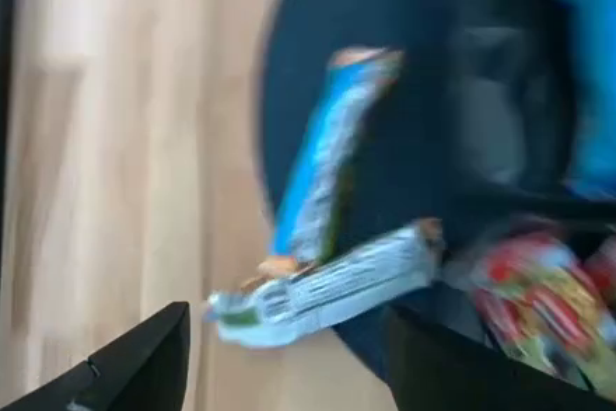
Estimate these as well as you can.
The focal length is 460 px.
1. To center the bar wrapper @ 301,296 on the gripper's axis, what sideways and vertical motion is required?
right: 1.8 cm, down: 4.8 cm
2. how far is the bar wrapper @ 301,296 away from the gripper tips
roughly 12.0 cm
